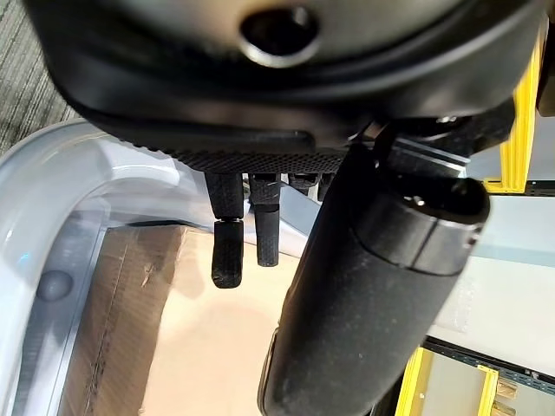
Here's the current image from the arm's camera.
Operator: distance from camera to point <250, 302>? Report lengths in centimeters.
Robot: 27 centimeters
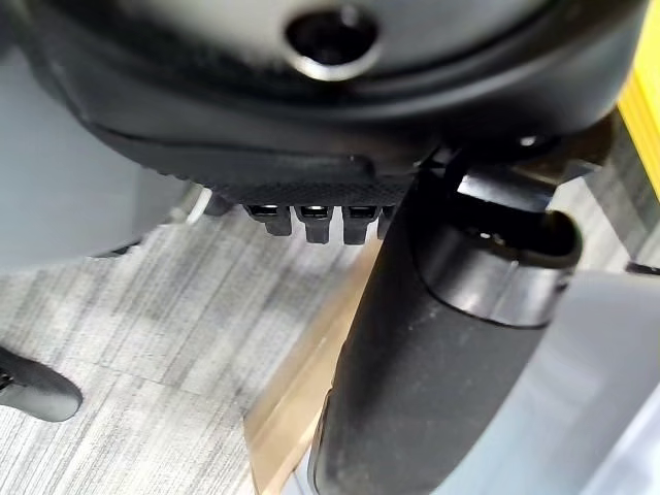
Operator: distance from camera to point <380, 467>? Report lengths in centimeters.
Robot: 9 centimeters
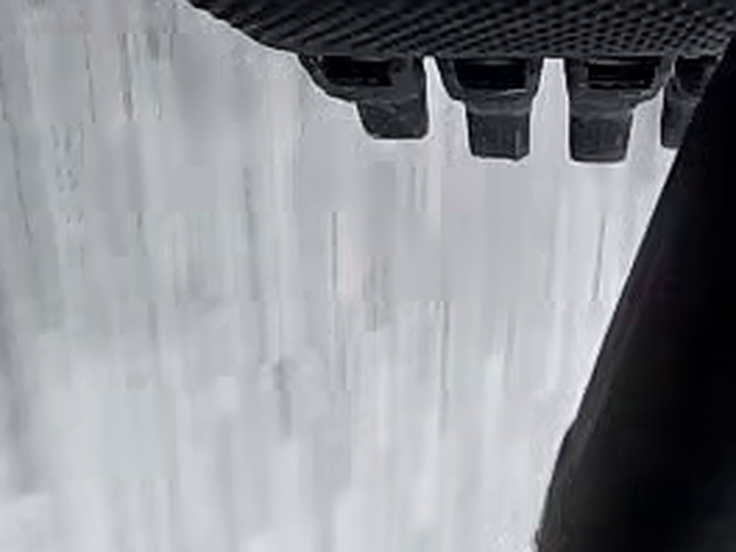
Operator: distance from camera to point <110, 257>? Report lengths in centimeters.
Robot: 74 centimeters
